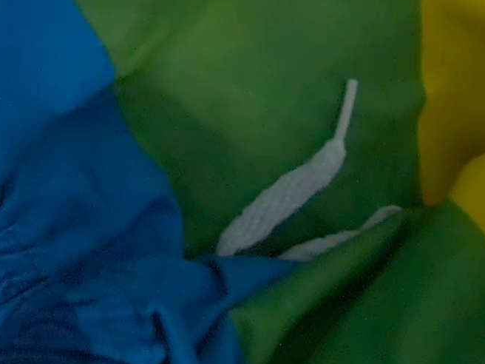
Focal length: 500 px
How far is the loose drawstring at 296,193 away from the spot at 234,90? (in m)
approximately 0.033 m
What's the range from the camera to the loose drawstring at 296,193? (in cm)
approximately 14.2 cm
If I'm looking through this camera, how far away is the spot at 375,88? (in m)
approximately 0.141 m
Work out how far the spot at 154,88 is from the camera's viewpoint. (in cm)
approximately 11.7 cm
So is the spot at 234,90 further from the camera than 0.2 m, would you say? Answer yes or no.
no
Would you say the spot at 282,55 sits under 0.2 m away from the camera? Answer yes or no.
yes
